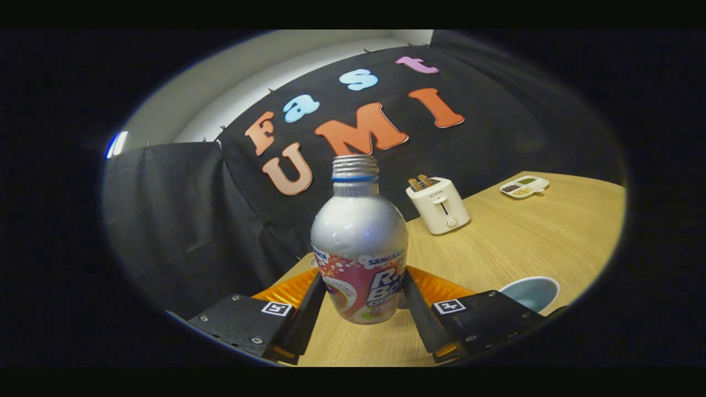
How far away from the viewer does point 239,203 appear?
3.610 feet

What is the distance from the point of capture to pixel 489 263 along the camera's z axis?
0.867ft

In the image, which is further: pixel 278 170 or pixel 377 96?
pixel 278 170

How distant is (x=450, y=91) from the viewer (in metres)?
0.616

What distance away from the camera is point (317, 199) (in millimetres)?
1036

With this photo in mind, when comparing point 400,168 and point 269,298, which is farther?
point 400,168

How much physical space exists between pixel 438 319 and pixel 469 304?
2.0 centimetres

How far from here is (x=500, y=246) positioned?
283 mm

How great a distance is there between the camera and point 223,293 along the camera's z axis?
29.24 inches

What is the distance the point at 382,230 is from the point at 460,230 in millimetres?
447

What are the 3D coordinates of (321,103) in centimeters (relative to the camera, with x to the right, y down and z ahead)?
(-19.1, -63.7, 81.8)

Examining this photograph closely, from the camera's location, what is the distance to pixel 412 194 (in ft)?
1.711

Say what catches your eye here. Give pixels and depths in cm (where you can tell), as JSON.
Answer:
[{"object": "white toaster", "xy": [439, 206], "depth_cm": 47.3}, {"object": "wooden table", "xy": [518, 242]}, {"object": "silver bottle", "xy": [359, 231], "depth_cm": 9.8}, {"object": "small white divided dish", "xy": [524, 187]}, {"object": "pale blue cup", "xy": [530, 291]}]

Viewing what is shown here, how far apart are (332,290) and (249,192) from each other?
129.8 cm

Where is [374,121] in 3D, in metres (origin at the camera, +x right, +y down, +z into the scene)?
(0.086, -0.475, 0.790)

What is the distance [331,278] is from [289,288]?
0.031m

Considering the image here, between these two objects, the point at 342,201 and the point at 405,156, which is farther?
the point at 405,156

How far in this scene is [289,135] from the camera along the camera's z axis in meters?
0.930
